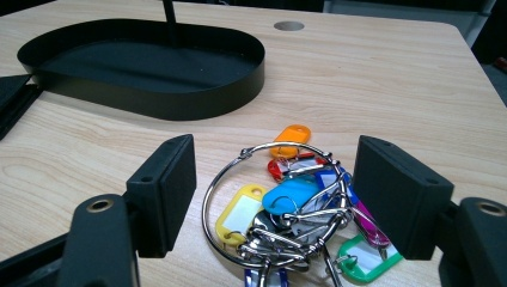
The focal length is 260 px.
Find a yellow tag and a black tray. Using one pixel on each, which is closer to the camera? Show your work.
Yellow tag: pixel (243, 207), depth ≈ 16.2 cm
Black tray: pixel (173, 71), depth ≈ 30.7 cm
Depths: 16.2 < 30.7
Closer: yellow tag
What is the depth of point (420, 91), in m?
0.267
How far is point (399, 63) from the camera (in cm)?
31.3
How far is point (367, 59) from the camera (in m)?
0.324
